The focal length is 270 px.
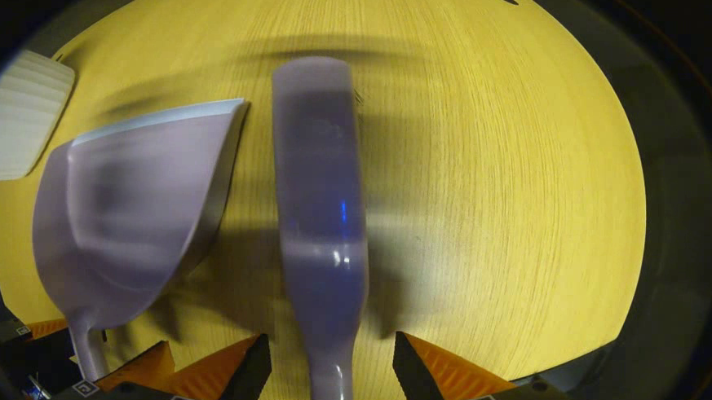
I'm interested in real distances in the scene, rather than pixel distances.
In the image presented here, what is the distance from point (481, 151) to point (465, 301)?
125 millimetres

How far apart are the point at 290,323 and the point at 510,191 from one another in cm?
19.4

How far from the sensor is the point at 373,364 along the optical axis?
0.156 meters

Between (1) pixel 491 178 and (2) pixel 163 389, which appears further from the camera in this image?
(1) pixel 491 178

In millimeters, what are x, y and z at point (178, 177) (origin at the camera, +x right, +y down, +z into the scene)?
(-124, -24, 154)

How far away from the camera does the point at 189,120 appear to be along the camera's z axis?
0.532ft

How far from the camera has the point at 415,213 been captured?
6.58 inches

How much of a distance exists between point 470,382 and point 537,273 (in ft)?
0.464

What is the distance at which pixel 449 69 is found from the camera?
0.609ft

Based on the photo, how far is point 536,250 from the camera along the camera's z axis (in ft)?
0.570

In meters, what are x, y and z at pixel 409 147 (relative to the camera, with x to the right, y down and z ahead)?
(0.036, -0.041, 0.174)

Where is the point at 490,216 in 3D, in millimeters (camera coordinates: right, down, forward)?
(98, 9, 172)

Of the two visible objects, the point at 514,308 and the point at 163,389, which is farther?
the point at 514,308

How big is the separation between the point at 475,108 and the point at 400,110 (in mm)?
65

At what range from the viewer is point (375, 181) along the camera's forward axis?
0.168 meters

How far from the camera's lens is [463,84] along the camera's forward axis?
0.185 meters

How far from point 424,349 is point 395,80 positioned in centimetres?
20.1

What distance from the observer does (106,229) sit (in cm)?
14.1

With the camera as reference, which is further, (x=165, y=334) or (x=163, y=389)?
(x=165, y=334)

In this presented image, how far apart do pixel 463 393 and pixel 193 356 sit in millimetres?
202

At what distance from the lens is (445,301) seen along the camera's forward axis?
0.535 feet
